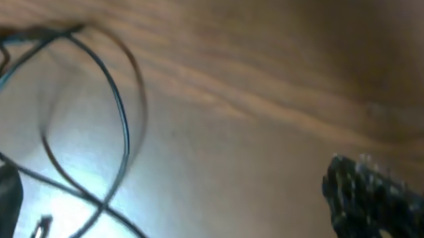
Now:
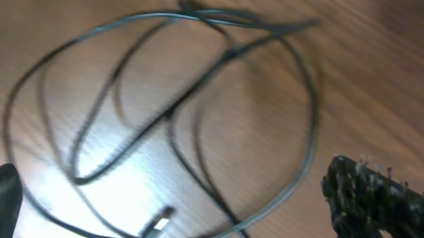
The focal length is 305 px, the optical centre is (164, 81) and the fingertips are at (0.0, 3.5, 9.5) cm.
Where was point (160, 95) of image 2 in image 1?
[1, 123]
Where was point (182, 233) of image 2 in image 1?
[62, 235]
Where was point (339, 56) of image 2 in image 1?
[141, 37]
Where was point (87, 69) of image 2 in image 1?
out of view
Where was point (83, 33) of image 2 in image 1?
out of view
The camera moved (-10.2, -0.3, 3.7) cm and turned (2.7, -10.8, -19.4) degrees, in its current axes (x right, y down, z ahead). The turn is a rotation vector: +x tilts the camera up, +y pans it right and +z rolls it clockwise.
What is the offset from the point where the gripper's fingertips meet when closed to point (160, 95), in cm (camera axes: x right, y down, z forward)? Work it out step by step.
Match in image 1: (1, 123)
Lens distortion: small
Without the rotation = (1, 123) rotated by (-2.7, 10.8, 19.4) degrees = (61, 90)
Shift in x = 61 - 160 = -99 px
Pixels from centre = 61 - 164 = -103 px
Depth = (focal length * move right - pixels from centre * move ahead) / shift = (305 * (-10.2) - (-103) * 3.7) / (-99) = (-3111 - (-381.1)) / (-99) = -2729.9 / (-99) = 27.6 cm
Right of the camera = (x - centre x) * depth / focal length = (160 - 164) * 27.6 / 305 = -0.4 cm
Down from the camera = (y - centre y) * depth / focal length = (95 - 81) * 27.6 / 305 = 1.3 cm
From the fingertips = (right, down, depth) - fingertips = (-0.4, 1.3, 27.6) - (0.0, 3.5, 9.5) = (-0.4, -2.2, 18.1) cm
Between the fingers? no
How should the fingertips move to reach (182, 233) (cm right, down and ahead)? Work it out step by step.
Match in image 1: (62, 235)
Lens distortion: small
Without the rotation = (62, 235) rotated by (-2.7, 10.8, 19.4) degrees = (75, 212)
Shift in x = 75 - 182 = -107 px
Pixels from centre = 75 - 164 = -89 px
Depth = (focal length * move right - pixels from centre * move ahead) / shift = (305 * (-10.2) - (-89) * 3.7) / (-107) = (-3111 - (-329.3)) / (-107) = -2781.7 / (-107) = 26.0 cm
Right of the camera ~ 1.6 cm
Down from the camera ~ 13.1 cm
From the fingertips = (right, down, depth) - fingertips = (1.6, 13.1, 26.0) - (0.0, 3.5, 9.5) = (1.6, 9.6, 16.5) cm
Between the fingers? no
